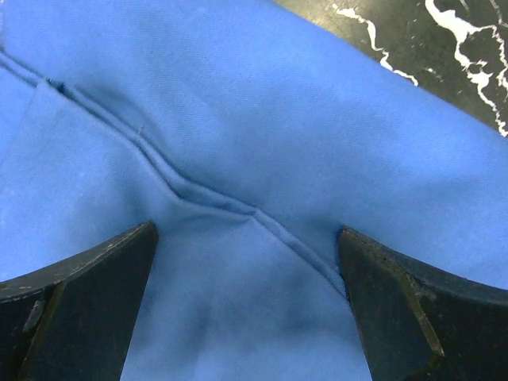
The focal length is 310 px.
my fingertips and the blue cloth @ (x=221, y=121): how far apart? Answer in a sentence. That's about 53 mm.
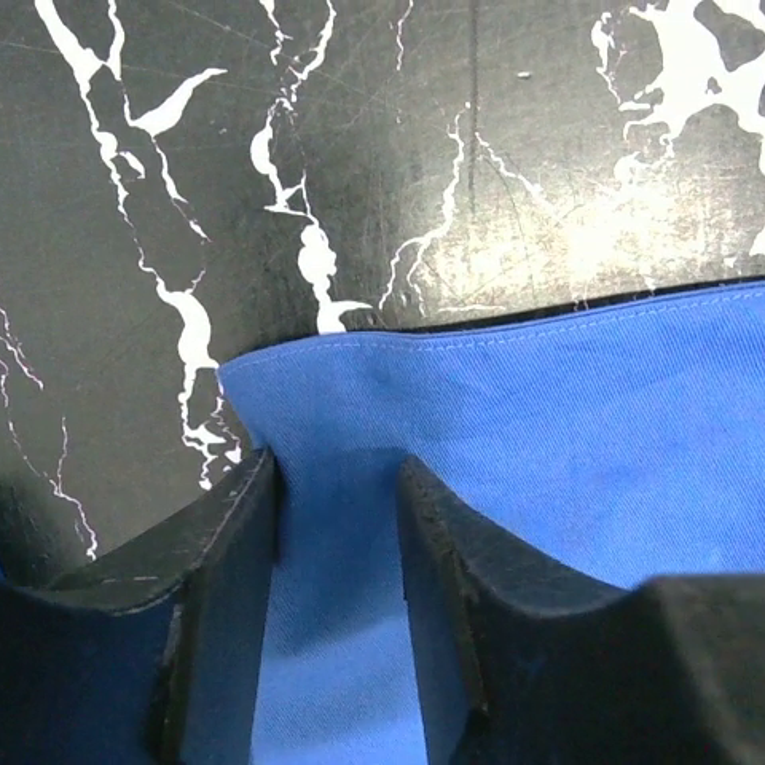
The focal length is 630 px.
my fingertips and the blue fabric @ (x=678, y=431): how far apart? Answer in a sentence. That's about 78 mm.
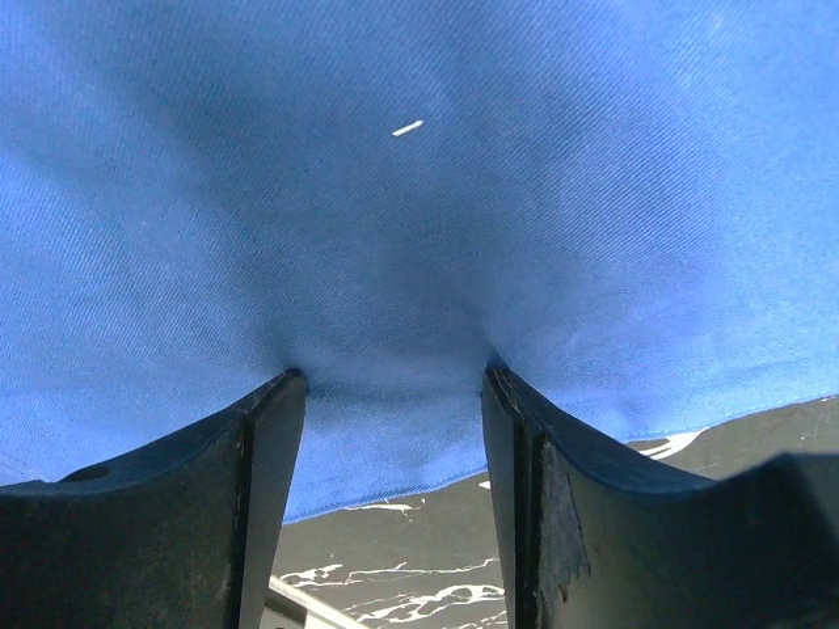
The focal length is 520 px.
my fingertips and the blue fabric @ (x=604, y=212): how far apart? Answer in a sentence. That's about 74 mm.
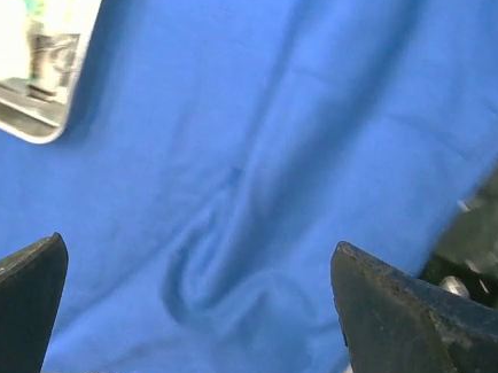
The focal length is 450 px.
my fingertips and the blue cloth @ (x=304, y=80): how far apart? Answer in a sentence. That's about 245 mm.
